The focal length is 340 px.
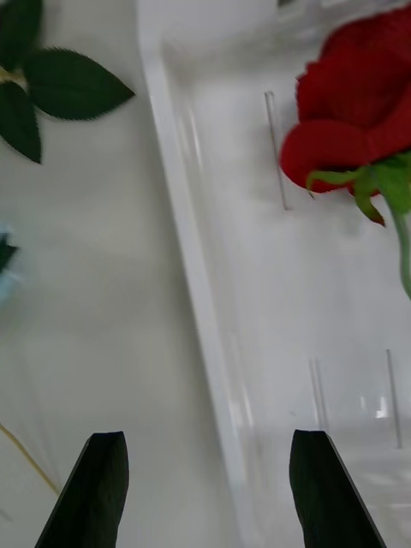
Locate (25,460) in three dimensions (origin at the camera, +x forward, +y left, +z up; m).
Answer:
(0.295, 0.156, -0.164)

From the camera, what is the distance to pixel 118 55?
0.230 meters

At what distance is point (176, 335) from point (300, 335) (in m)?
0.091

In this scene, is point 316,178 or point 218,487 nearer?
point 316,178

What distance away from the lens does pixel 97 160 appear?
0.244 metres

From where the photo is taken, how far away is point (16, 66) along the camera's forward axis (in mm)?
236

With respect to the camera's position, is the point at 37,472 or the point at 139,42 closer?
the point at 139,42

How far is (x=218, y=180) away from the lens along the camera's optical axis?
231 millimetres

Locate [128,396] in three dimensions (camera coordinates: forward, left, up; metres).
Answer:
(0.269, 0.058, -0.098)

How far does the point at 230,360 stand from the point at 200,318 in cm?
4.8

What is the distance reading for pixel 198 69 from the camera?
0.223 m

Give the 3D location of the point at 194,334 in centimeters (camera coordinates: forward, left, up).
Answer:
(25.2, 0.5, -4.4)

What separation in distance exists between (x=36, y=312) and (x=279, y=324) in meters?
0.192

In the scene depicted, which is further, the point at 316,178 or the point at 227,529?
the point at 227,529

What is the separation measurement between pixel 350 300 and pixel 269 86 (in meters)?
0.151

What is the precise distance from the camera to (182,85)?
227 millimetres

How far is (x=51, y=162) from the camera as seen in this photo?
0.818 feet

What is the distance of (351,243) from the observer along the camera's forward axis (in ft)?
0.720

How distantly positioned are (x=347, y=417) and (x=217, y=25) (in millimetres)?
282

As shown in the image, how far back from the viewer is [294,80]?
21.2 centimetres

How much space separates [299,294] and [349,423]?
0.102 meters
